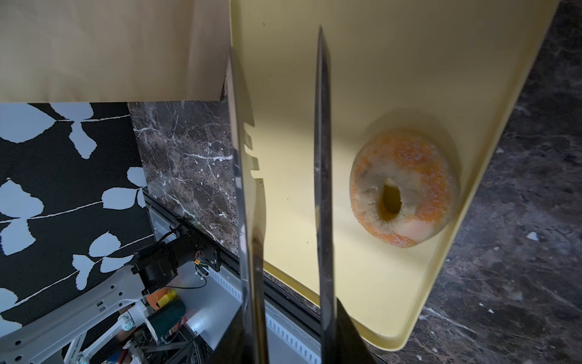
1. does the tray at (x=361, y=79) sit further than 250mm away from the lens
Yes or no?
no
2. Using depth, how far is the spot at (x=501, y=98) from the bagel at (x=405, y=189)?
It's about 83mm.
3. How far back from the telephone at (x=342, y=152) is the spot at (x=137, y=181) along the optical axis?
I can't tell, because I don't see any telephone.
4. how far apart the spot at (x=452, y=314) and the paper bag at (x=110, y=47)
About 421mm apart.
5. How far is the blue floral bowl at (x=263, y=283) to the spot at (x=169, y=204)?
I'd need a view that shows the blue floral bowl, and this one doesn't.
